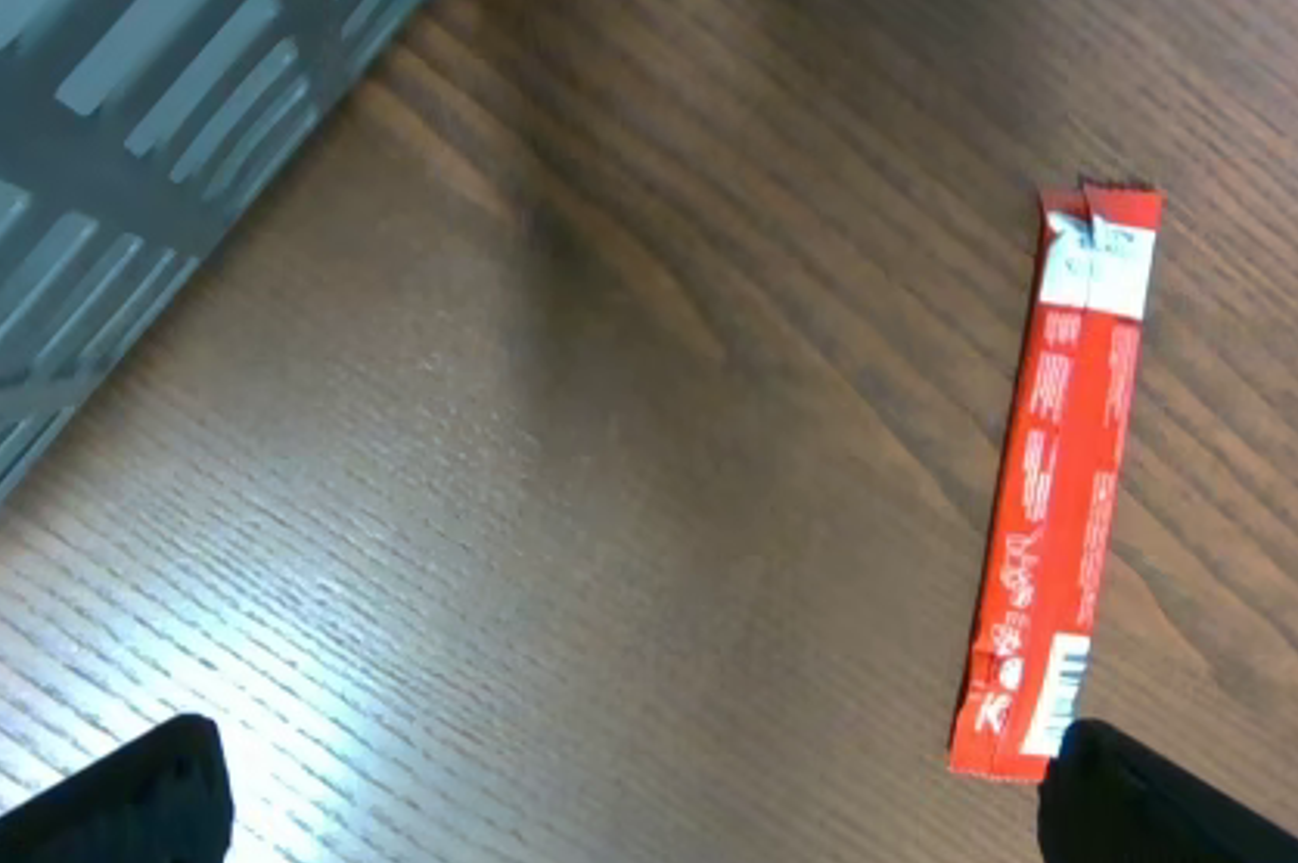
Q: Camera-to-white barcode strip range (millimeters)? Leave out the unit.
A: 259
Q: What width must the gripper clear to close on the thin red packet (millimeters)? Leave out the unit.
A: 29
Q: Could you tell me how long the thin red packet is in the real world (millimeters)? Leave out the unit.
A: 157
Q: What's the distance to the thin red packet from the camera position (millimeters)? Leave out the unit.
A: 263
